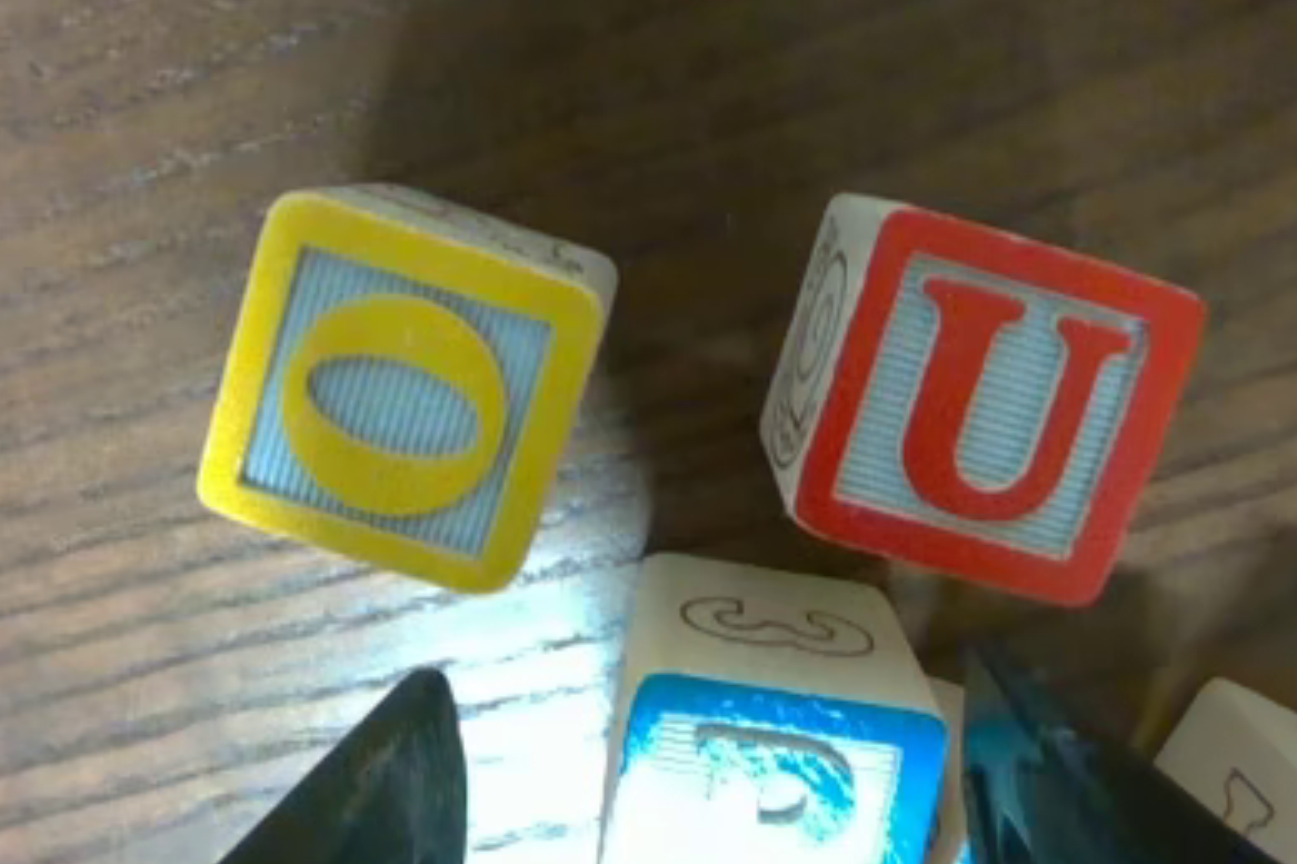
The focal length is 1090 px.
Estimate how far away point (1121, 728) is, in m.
0.133
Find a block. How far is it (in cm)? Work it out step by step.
Location: (428, 311)
Opposite edges: (238, 329), (569, 434)
Apparent span = √((569 − 238)² + (434 − 329)²) = 347 px
Real span ≈ 3.0 cm
Depth = focal length × real span ÷ apparent span = 1090 × 3.0 ÷ 347 = 9.4 cm
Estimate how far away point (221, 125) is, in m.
0.119
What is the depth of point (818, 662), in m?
0.107
